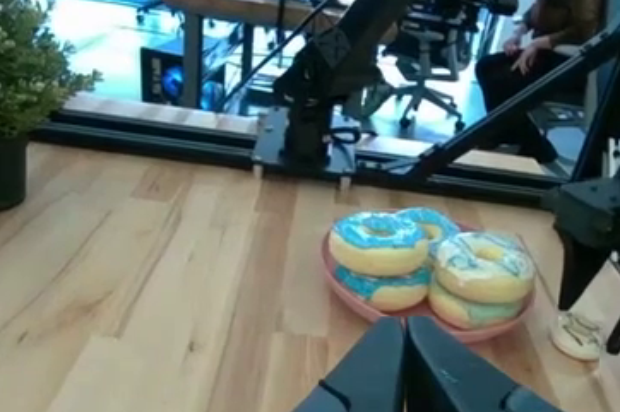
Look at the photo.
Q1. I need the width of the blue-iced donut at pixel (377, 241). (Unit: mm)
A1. 83 mm

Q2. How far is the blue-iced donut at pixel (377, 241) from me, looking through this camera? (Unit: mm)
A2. 467 mm

